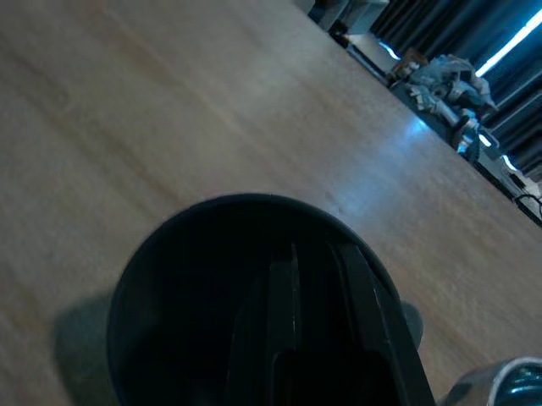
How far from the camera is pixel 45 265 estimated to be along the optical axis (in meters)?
0.133

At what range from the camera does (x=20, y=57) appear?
18.8 centimetres

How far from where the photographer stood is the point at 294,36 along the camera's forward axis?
0.461 m

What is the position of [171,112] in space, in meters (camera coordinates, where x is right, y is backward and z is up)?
(-0.065, -0.227, 0.057)

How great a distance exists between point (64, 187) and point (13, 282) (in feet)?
0.157

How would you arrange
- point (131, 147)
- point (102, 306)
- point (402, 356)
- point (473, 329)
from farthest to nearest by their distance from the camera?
point (473, 329)
point (131, 147)
point (102, 306)
point (402, 356)

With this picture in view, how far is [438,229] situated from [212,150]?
0.239 metres

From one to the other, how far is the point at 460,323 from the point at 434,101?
5.003 feet

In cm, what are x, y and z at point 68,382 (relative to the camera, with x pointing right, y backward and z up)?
(-6.8, -11.5, -6.2)

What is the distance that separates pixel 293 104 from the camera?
1.090 feet

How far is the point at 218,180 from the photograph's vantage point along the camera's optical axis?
0.696 feet

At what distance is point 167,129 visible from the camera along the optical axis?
21.5 centimetres

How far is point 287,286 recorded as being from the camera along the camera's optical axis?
0.075 m

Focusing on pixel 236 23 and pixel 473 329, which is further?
pixel 236 23

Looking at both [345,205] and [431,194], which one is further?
[431,194]

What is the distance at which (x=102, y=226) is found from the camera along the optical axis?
154 mm

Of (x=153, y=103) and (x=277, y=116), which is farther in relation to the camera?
(x=277, y=116)

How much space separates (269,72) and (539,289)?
384 mm

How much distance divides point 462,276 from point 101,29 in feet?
1.158

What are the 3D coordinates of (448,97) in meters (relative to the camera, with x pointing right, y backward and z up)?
(0.888, -1.701, 0.505)

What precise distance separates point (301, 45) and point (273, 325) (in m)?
0.451

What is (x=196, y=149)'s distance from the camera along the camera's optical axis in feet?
0.718

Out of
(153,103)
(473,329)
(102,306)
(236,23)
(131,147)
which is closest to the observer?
(102,306)
